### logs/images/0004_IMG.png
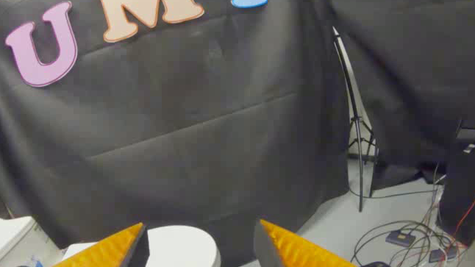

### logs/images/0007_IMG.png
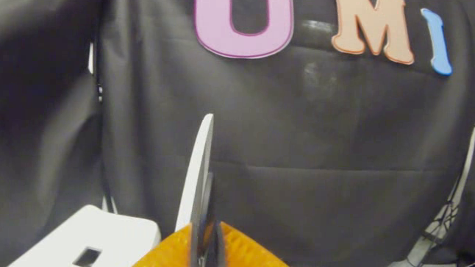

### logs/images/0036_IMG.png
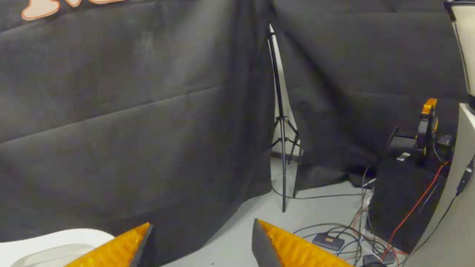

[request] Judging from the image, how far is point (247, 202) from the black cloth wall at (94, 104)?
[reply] approx 91.0 cm
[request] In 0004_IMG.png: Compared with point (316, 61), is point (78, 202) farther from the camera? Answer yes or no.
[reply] No
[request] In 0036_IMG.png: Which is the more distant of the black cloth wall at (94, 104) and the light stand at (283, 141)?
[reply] The light stand lies farther out.
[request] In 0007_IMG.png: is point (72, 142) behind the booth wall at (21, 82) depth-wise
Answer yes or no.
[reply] Yes
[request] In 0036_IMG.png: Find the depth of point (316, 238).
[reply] 83.5 cm or so.
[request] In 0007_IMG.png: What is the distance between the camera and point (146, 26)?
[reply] It's 58.3 cm away.
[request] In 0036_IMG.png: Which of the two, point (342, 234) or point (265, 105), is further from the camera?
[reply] Farther: point (265, 105)
